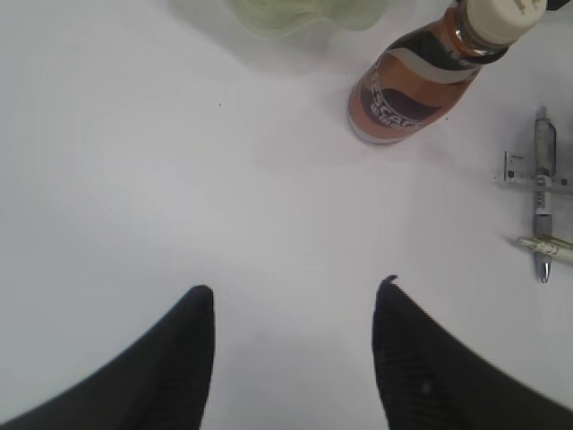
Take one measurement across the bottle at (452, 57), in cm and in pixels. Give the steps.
Physical size ≈ 4.1 cm
Edges: (423, 26), (473, 80)
Apparent size = √((473 − 423)² + (80 − 26)²) = 74 px
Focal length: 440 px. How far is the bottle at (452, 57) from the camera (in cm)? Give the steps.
Depth = focal length × physical size ÷ apparent size = 440 × 4.1 ÷ 74 = 24.4 cm
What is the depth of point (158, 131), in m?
0.320
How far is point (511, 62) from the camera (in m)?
0.382
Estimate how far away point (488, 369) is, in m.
0.079
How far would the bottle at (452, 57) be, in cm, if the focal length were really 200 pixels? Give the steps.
Depth = focal length × physical size ÷ apparent size = 200 × 4.1 ÷ 74 = 11.1 cm
